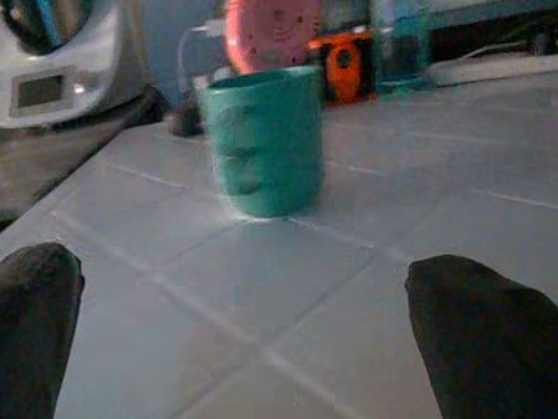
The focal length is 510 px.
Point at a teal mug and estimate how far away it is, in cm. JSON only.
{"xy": [262, 122], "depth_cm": 31.5}
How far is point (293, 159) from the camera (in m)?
0.33
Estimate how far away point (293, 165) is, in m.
0.33
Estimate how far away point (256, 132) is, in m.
0.32
